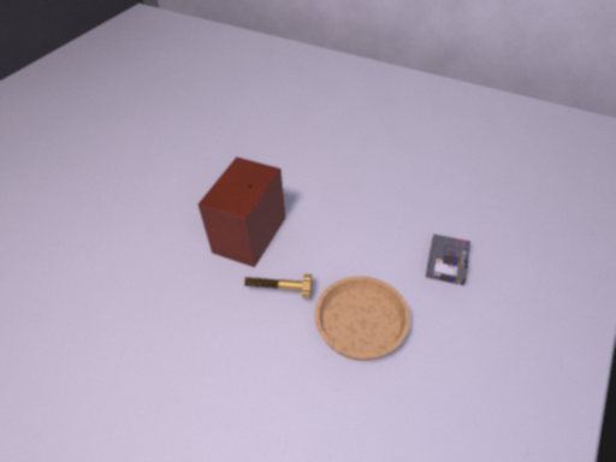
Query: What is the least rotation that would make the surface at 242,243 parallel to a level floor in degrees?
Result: 90
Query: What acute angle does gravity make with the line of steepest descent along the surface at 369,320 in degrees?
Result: 90
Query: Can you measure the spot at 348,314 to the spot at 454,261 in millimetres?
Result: 119
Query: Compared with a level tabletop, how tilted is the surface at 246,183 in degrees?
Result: 1
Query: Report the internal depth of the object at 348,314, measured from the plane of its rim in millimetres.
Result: 11
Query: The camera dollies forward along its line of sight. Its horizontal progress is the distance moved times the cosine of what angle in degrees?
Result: 48
